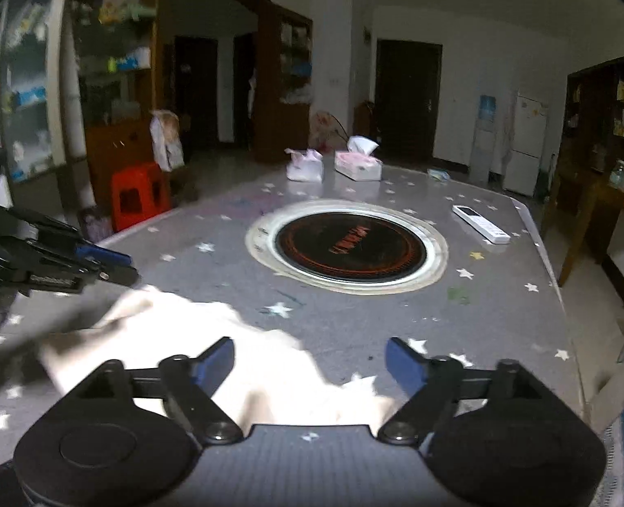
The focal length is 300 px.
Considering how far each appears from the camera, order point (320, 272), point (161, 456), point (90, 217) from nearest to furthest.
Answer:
point (161, 456), point (320, 272), point (90, 217)

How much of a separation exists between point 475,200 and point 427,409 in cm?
78.7

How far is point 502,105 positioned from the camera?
340.0 cm

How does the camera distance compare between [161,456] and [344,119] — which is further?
[344,119]

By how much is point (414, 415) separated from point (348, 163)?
77.1 cm

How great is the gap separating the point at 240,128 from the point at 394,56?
8.803ft

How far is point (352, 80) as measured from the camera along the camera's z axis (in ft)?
12.267

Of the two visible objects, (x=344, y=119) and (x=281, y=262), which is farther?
(x=344, y=119)

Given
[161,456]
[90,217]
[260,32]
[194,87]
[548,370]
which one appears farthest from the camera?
[194,87]

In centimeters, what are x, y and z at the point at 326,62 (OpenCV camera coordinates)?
(20.5, -267.3, 363.3)

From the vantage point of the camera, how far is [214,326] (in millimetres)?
269

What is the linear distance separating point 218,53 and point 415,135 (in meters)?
3.407

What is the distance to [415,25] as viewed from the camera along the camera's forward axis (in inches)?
136.43

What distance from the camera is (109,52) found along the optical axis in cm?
154.4

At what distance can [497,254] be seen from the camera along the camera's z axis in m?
0.446

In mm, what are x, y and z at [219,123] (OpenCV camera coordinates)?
(-1506, -2139, 4509)

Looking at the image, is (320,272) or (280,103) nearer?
(320,272)

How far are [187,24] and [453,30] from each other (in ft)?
12.604

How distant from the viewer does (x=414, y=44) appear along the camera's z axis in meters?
3.645

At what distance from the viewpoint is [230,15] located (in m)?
3.197

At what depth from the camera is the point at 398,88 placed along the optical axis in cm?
409.6

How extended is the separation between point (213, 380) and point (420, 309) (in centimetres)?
27.6

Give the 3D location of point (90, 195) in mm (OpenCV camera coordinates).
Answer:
(-1469, -408, 1606)
